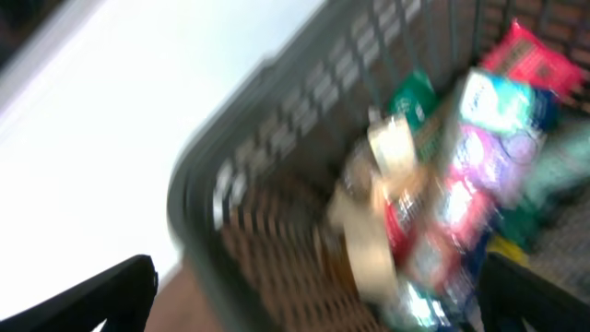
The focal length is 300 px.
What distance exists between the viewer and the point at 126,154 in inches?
16.17

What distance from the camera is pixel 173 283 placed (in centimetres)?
58.3

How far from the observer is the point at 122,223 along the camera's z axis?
1.528ft

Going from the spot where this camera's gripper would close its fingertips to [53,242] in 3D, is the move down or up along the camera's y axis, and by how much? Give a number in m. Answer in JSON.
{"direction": "down", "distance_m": 0.074}

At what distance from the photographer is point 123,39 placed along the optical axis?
34.5 centimetres

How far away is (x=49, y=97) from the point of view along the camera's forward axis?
0.341 m

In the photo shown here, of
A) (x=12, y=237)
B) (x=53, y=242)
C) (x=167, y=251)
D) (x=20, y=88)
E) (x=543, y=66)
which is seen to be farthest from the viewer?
(x=167, y=251)

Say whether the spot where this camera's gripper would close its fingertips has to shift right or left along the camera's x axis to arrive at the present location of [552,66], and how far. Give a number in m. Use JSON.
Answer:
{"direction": "right", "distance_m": 0.270}

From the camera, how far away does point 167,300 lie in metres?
0.575

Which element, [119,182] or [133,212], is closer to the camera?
[119,182]

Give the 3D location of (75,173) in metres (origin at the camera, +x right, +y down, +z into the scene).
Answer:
(-0.292, 0.009, 0.390)

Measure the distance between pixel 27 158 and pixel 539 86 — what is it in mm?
588

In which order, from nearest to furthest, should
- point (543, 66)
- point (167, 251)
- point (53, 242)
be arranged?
point (543, 66) → point (53, 242) → point (167, 251)

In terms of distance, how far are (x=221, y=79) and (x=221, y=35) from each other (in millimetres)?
59

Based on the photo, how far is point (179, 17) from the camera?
0.358 metres

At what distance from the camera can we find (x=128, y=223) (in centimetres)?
47.3

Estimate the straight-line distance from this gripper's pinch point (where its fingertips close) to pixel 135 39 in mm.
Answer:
367

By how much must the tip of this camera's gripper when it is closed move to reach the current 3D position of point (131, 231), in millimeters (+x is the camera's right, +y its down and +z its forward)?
(-269, 71, 389)

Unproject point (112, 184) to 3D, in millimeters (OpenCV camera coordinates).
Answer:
(-263, 26, 423)

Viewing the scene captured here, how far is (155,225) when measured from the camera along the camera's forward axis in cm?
50.8

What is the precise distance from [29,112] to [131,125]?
0.105 meters

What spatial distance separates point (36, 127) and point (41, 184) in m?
0.077

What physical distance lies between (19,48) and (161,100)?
6.16 inches

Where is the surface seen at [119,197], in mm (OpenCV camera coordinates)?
(-261, 46, 436)

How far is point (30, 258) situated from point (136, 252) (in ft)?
0.466

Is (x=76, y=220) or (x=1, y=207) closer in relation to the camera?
(x=1, y=207)

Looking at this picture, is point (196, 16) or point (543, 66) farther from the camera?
point (196, 16)
